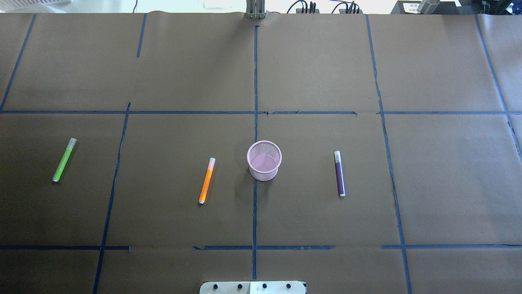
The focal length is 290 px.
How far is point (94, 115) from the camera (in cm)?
89.3
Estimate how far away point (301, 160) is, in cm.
84.7
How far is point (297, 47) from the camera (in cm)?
98.9
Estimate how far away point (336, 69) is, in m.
0.956
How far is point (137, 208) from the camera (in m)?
0.792
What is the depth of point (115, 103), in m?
0.906
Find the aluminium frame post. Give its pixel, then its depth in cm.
(255, 9), 98.8 cm
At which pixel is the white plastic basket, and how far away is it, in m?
(16, 3), 1.129 m
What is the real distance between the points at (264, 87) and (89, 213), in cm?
63.2
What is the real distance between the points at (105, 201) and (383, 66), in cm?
96.7
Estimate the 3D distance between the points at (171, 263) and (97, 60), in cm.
71.4
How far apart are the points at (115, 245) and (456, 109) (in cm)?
108.6
